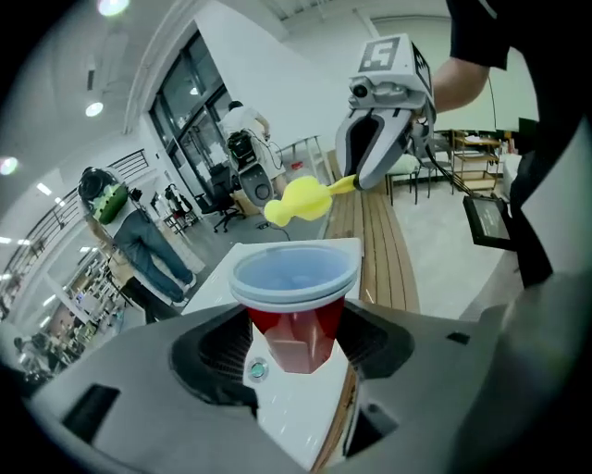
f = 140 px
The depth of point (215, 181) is 226.6 centimeters.
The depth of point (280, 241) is 136.5 centimeters.
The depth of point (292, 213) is 10.9 centimeters.
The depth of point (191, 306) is 30.4 centimeters.
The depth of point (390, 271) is 86.0 centimeters.
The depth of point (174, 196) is 371.1 centimeters.
